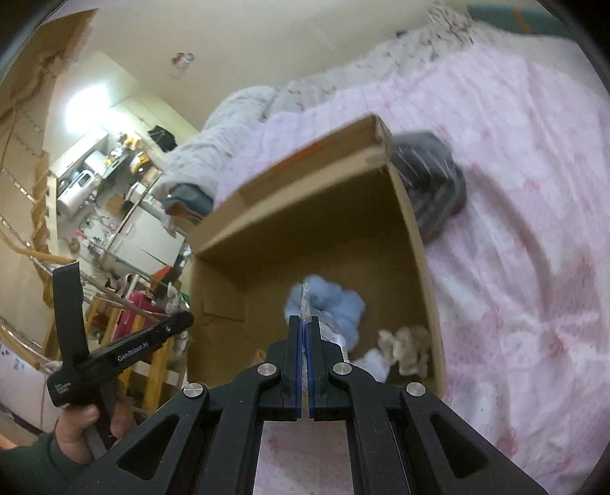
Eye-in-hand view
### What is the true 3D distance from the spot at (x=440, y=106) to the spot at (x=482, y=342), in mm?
474 mm

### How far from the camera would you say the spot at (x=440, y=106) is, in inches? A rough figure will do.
14 in

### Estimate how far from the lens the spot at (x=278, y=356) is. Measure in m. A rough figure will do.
0.09 m

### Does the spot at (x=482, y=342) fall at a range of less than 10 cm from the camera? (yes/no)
No

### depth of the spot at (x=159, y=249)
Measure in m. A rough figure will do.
2.40 m

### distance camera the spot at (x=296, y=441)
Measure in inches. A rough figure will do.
9 in

